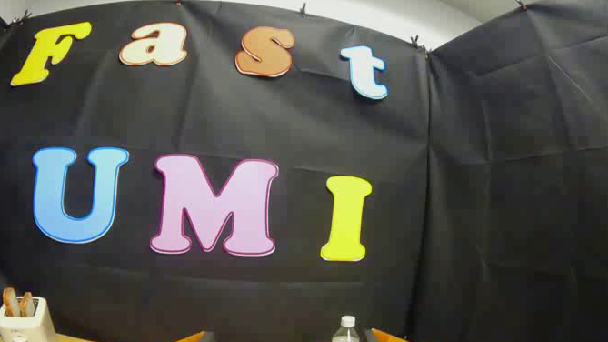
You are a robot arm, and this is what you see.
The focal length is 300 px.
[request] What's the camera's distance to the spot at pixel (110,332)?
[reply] 0.589 meters.
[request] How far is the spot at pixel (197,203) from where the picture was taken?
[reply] 0.765 meters.
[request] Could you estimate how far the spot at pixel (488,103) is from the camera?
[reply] 0.934 meters.
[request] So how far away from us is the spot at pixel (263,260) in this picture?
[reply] 0.785 meters.
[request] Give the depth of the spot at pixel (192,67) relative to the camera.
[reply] 0.863 meters.
